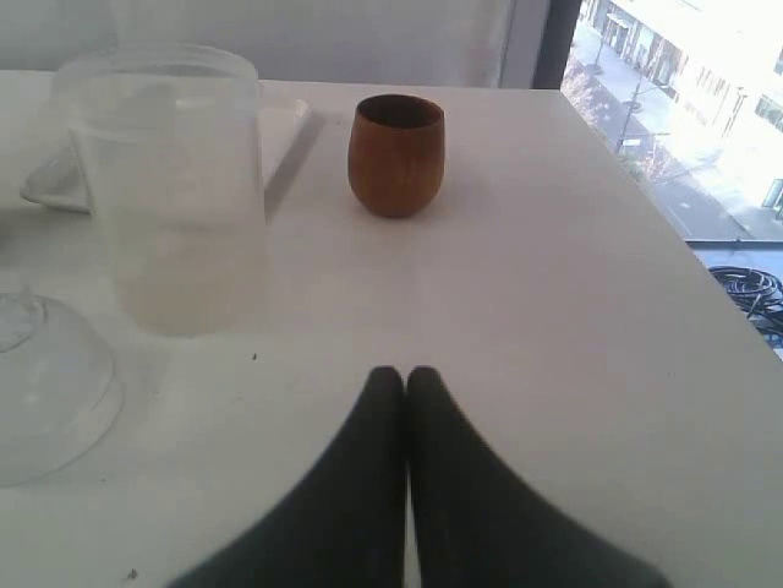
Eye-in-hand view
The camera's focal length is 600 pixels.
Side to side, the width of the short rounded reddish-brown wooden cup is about 7.1 cm.
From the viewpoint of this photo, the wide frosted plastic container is 27.9 cm away.
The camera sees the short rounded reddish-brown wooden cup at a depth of 42.1 cm.
